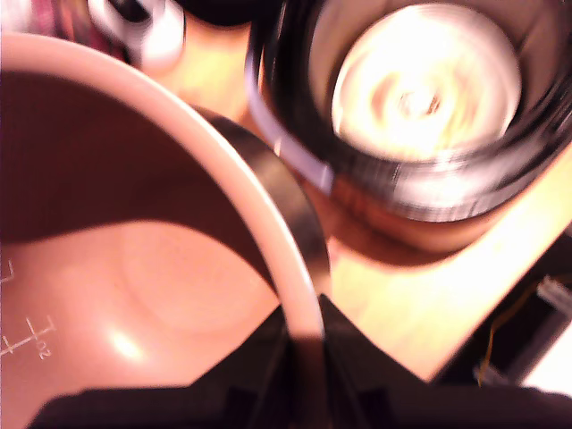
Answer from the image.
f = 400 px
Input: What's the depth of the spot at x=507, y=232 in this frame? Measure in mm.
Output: Around 412 mm
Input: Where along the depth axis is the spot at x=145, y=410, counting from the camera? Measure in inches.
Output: Around 2.2 in
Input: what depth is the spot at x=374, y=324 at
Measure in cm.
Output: Around 41.9 cm
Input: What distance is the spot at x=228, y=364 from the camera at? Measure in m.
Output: Around 0.088 m
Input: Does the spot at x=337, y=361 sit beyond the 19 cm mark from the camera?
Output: No
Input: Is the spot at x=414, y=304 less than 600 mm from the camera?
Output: Yes
